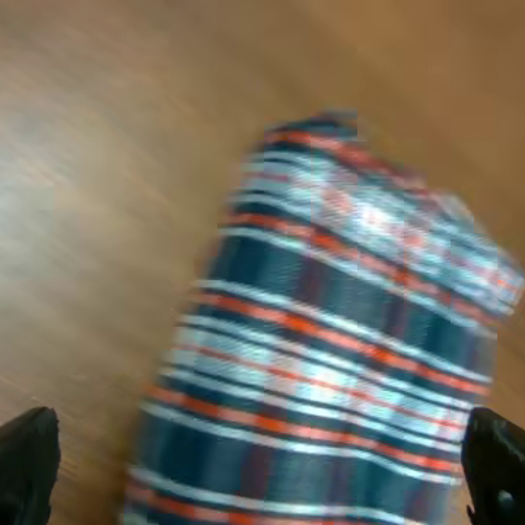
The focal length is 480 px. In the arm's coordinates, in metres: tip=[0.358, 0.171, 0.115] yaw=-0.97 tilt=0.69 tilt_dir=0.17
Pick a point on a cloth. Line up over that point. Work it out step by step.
Cloth: pixel (324, 381)
Going straight down, the gripper lands at: (175, 382)
Gap right in the image ≈ 0.058 m
Gap up in the image ≈ 0.001 m
Image right, in the arm's axes = (cos(yaw), sin(yaw)) = (cos(-0.97), sin(-0.97)) = (0.565, -0.825)
Image up, in the arm's axes = (-sin(yaw), cos(yaw)) = (0.825, 0.565)
Move = gap right * image right + gap up * image up = 0.058 * (0.565, -0.825) + 0.001 * (0.825, 0.565) = (0.034, -0.047) m
Target = tip + move = (0.358, 0.171) + (0.034, -0.047) = (0.392, 0.124) m
Distance to move = sqrt(0.034^2 + (-0.047)^2) = 0.058 m
Lined up before moving (within 0.02 m)? 0.058 >= 0.02, so no
